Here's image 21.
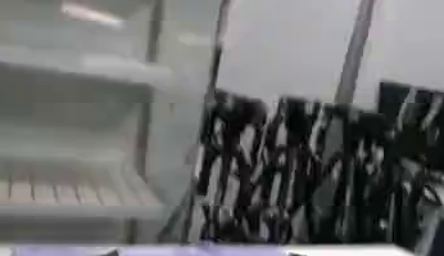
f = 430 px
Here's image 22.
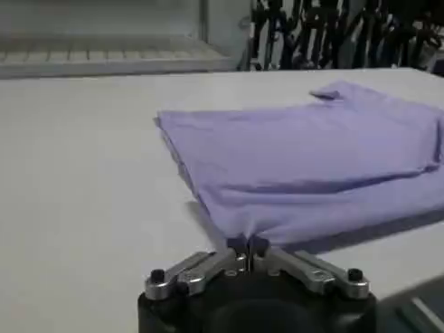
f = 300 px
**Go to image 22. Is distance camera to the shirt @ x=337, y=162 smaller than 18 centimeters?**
no

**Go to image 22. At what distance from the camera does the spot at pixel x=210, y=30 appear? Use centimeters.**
roughly 136 centimeters

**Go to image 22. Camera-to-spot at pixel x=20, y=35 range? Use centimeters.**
roughly 113 centimeters

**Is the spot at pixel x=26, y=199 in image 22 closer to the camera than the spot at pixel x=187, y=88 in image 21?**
yes

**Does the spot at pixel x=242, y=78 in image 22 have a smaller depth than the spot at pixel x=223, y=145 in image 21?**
yes

